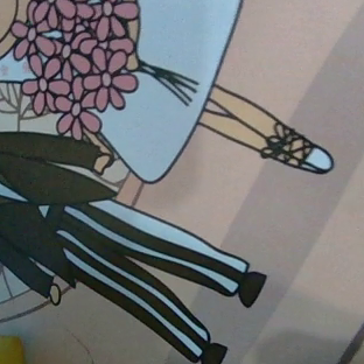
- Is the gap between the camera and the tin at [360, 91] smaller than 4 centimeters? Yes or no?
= No
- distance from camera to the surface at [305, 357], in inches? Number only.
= 2.9
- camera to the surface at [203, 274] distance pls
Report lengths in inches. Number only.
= 3.1
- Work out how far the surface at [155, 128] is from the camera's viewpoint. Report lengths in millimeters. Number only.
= 77
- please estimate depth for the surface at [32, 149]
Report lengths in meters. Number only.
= 0.084
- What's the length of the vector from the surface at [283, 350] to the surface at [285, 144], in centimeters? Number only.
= 3.4
